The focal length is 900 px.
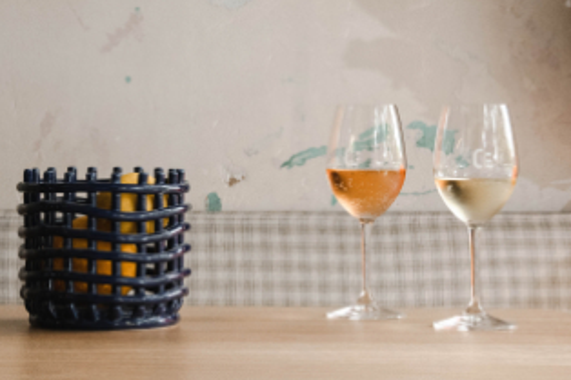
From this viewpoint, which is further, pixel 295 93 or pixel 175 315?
pixel 295 93

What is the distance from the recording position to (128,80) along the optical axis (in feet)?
7.06

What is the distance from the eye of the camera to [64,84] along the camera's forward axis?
84.8 inches

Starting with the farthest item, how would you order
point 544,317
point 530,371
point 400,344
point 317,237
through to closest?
point 317,237, point 544,317, point 400,344, point 530,371

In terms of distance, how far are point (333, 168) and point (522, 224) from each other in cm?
107

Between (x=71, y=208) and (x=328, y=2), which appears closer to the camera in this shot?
(x=71, y=208)

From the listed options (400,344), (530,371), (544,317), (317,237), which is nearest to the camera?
(530,371)

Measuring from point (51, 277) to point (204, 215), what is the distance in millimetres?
1062

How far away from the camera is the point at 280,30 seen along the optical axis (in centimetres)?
214

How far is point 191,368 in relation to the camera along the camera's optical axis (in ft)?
2.44

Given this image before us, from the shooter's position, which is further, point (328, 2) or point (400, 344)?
point (328, 2)

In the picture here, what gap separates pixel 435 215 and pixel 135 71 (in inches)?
30.8

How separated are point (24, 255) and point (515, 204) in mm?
1447

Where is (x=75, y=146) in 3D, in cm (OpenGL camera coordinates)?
(-51, 11, -215)

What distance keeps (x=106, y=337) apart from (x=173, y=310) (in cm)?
11

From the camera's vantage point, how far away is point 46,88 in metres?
2.15

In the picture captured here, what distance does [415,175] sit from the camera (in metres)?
2.16

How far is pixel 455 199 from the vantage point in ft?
3.28

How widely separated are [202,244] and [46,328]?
997mm

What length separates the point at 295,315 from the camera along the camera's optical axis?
1.10m

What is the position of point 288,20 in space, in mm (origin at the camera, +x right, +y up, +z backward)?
(5, 402, -2143)

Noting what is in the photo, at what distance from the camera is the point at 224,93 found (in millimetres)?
2148

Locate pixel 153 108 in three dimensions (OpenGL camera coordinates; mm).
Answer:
(-317, 197, -2150)
